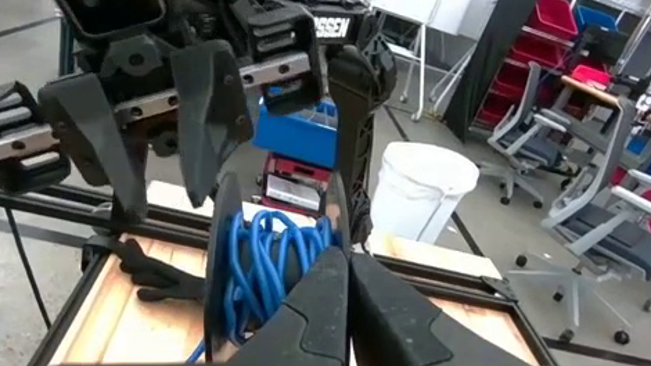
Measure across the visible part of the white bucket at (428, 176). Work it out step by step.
Real span ≈ 35.4 cm
Edge pixels: (379, 182), (459, 200)
Span in the image = √((459 − 379)² + (200 − 182)²) = 82 px
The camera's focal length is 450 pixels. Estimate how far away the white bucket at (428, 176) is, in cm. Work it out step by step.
Depth = focal length × real span / span in the image = 450 × 35.4 / 82 = 194.3 cm
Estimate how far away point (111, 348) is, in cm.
54.2
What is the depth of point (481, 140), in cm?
448.5
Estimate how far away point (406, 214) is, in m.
1.97
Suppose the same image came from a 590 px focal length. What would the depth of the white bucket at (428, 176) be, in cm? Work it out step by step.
Depth = focal length × real span / span in the image = 590 × 35.4 / 82 = 254.7 cm
